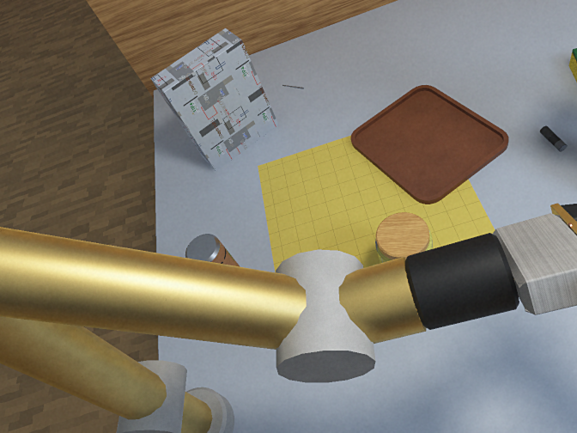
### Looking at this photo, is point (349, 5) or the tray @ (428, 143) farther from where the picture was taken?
point (349, 5)

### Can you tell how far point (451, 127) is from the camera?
~83.5 cm

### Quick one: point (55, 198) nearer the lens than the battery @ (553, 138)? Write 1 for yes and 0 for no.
0

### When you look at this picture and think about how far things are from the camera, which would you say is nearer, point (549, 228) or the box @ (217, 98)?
point (549, 228)

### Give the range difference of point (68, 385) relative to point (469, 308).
~11.9 cm

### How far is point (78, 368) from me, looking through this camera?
~41.1 cm

